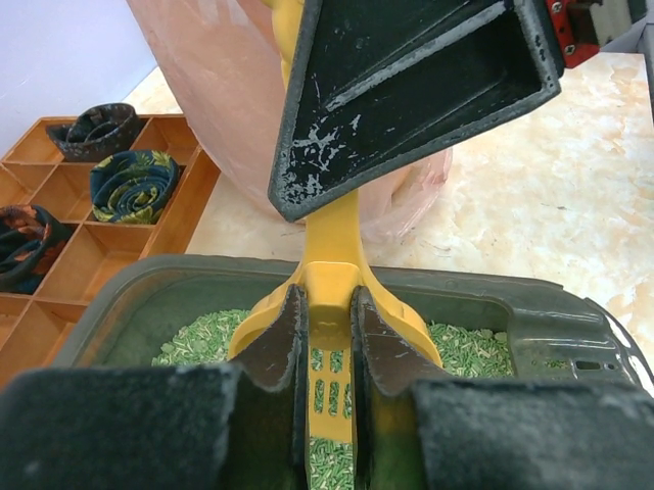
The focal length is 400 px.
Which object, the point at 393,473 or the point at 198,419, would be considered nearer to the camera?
the point at 198,419

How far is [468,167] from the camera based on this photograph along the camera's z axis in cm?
42.5

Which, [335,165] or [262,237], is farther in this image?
[262,237]

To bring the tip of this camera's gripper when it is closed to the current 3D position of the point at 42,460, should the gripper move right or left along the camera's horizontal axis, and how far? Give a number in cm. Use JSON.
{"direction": "left", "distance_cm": 2.3}

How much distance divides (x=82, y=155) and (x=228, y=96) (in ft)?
0.953

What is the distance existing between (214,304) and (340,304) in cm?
21.3

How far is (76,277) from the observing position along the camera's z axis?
1.255ft

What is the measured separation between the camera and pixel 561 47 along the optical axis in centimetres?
8.6

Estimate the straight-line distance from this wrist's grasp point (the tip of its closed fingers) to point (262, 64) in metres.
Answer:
0.153

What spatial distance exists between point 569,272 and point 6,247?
513 mm

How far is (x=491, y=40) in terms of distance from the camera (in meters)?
0.090

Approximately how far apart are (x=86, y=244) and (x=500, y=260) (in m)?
0.396

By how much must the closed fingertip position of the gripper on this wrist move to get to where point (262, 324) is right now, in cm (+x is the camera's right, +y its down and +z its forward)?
(-2.9, 1.2, 1.1)

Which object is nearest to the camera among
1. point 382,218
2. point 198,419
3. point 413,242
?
point 198,419

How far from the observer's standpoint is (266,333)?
99 mm

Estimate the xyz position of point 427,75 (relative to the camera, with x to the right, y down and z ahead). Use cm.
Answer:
(2.3, -4.0, 9.4)

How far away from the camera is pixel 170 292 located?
286 mm

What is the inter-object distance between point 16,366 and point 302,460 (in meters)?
0.363

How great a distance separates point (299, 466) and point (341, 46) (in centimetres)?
8.9

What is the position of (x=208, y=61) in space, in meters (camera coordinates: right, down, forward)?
(-0.072, -0.107, 0.230)

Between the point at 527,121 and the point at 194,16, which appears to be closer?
the point at 194,16

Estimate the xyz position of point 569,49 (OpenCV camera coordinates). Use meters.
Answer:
(0.053, -0.044, 0.088)

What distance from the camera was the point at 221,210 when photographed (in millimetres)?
441

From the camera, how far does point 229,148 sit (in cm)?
27.3

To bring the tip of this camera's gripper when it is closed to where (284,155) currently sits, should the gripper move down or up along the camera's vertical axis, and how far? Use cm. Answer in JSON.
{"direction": "up", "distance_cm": 4.3}

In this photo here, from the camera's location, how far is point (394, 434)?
0.170ft

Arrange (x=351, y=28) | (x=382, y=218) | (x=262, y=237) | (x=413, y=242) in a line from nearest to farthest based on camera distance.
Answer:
(x=351, y=28) < (x=382, y=218) < (x=413, y=242) < (x=262, y=237)
